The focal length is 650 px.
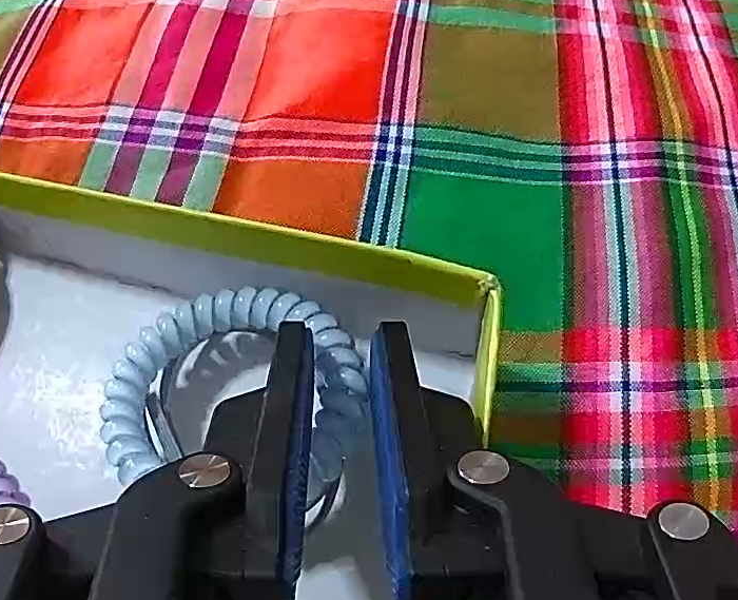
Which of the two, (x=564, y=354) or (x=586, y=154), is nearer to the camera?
(x=564, y=354)

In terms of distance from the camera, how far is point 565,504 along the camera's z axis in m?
0.077

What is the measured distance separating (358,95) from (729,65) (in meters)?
0.125

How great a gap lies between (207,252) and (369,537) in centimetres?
7.0

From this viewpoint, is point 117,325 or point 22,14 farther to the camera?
point 22,14

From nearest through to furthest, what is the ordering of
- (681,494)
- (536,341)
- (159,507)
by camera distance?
(159,507)
(681,494)
(536,341)

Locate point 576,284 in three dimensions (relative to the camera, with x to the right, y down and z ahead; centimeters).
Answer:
(5.1, -0.3, 15.4)

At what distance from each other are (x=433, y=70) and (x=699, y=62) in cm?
9.0

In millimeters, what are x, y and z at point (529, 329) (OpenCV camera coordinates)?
(38, 8, 150)

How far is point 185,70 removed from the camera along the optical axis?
0.611 feet

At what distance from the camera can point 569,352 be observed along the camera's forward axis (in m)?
0.146

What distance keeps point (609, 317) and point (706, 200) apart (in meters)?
0.047

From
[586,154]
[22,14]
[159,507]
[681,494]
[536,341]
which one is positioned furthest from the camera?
[22,14]

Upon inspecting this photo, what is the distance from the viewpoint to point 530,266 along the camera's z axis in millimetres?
157

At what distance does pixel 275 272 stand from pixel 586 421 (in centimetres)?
7.6

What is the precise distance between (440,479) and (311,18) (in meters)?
0.160

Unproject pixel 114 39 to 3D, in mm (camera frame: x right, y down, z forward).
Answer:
(-85, -84, 191)

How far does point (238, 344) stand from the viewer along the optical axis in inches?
5.88

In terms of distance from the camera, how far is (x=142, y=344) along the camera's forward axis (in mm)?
135

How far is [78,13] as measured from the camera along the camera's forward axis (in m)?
0.202

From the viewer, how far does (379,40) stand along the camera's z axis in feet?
0.616

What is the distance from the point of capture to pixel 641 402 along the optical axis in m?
0.138
